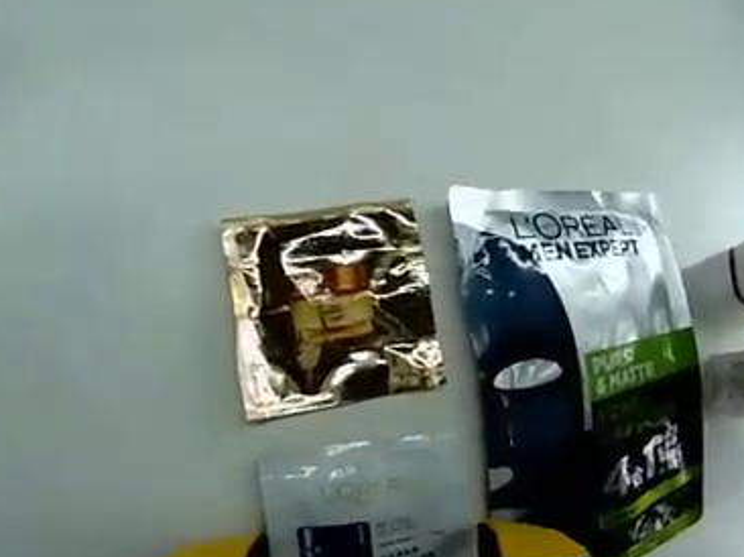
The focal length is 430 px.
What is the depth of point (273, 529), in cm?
12.3
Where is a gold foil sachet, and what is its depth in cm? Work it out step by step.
Pixel: (332, 281)
Endpoints: (313, 211), (346, 403)
Size in the image = sqrt((346 - 313)**2 + (403 - 211)**2) = 195 px
Real size ~ 6.3 cm
Depth = focal length * real size / size in the image = 430 * 6.3 / 195 = 13.9 cm
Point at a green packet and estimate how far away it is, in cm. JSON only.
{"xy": [576, 307], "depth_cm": 14.1}
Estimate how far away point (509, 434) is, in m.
0.132
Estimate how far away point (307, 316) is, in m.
0.131
